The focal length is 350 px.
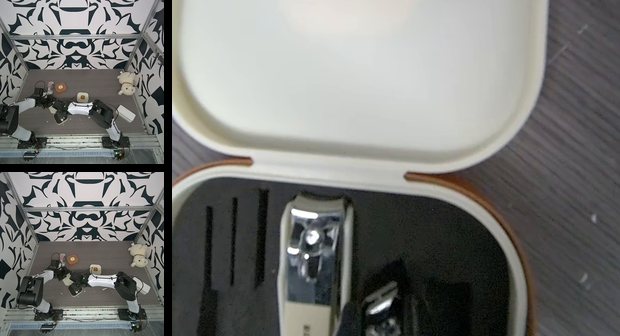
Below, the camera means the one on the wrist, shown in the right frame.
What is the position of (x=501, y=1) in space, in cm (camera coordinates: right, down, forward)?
(2.9, -4.3, 9.3)

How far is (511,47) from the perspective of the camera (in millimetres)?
95

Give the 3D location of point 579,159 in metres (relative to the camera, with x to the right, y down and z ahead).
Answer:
(0.052, -0.003, 0.100)

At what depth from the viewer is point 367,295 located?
0.353 ft

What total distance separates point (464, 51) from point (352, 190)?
4.9 cm

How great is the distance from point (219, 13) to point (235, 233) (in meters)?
0.062

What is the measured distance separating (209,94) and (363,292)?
73mm

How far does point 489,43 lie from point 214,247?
99 millimetres

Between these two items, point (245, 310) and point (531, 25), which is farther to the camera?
point (245, 310)

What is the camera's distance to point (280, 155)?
0.105 metres

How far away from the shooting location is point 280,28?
10.0 centimetres

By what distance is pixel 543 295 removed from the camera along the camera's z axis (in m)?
0.110

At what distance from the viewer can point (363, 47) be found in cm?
9.8

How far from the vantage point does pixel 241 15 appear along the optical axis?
10.0cm

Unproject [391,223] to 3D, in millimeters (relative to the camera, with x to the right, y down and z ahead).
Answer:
(-1, 14, 104)

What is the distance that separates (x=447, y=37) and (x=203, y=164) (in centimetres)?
8.5

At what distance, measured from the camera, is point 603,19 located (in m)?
0.092

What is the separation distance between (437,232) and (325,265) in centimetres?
3.2

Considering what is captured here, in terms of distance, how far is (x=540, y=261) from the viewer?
0.354 ft
